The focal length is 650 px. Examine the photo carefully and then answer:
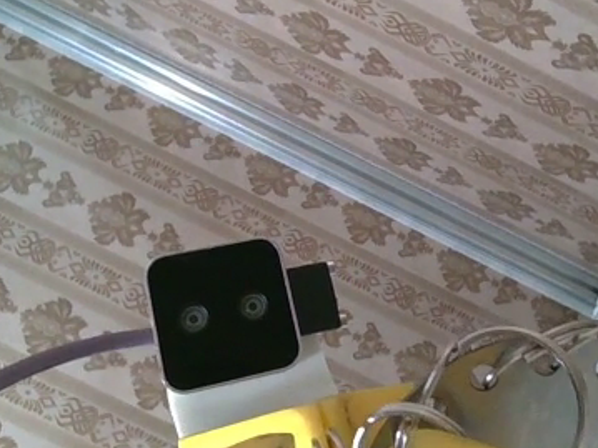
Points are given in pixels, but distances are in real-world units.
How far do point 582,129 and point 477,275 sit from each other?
1.000 ft

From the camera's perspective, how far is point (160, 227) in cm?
79.0

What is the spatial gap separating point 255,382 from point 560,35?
392 millimetres

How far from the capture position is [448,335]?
2.619 ft

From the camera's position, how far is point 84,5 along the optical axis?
0.775 m

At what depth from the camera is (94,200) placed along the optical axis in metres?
0.788

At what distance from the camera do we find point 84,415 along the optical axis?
72.7 centimetres

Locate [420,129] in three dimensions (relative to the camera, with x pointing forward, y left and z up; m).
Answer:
(0.688, -0.130, 0.101)

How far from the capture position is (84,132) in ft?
2.648

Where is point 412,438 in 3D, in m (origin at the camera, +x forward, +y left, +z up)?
(0.085, -0.015, -0.028)

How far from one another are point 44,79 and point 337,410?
2.636ft

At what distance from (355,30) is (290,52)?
10.1 centimetres

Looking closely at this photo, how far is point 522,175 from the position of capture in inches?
26.54

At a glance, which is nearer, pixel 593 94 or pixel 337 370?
pixel 593 94

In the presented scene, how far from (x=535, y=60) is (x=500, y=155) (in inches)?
6.48

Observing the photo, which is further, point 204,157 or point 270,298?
point 204,157

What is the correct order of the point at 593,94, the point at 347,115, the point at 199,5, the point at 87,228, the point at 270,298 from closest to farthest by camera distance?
the point at 270,298 → the point at 593,94 → the point at 199,5 → the point at 347,115 → the point at 87,228

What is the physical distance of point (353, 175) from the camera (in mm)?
817

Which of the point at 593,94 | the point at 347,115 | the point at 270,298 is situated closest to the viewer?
the point at 270,298

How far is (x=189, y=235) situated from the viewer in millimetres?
792

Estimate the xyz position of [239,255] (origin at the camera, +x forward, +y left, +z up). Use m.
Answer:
(0.205, 0.018, -0.010)

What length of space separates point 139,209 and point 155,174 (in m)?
0.048
